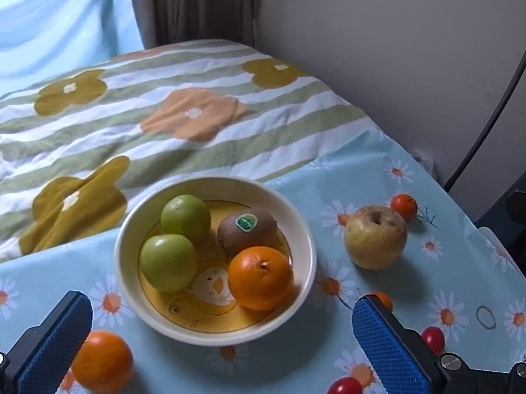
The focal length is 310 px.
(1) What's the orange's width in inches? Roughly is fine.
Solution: 2
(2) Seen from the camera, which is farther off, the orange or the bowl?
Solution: bowl
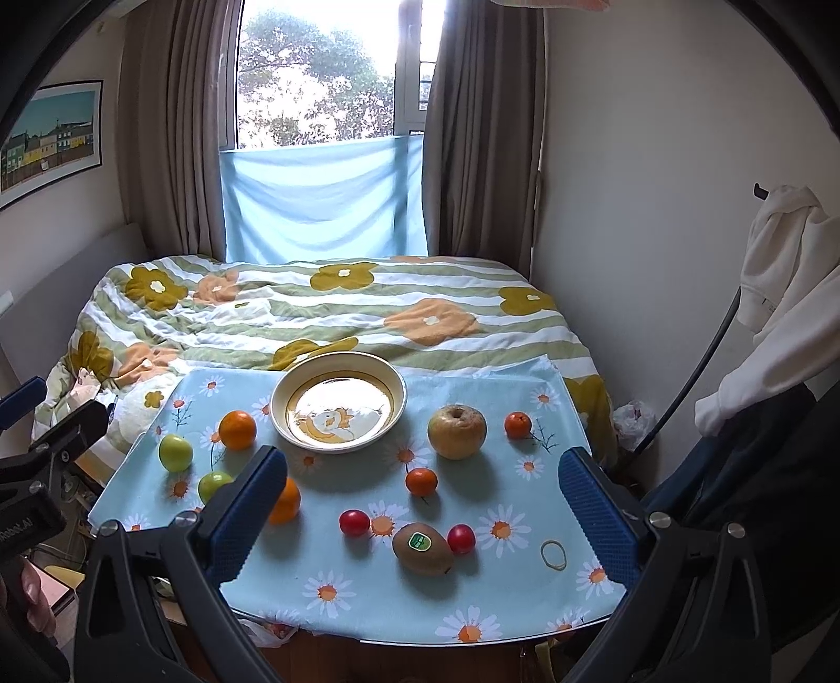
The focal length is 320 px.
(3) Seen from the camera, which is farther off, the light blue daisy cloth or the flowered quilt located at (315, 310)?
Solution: flowered quilt
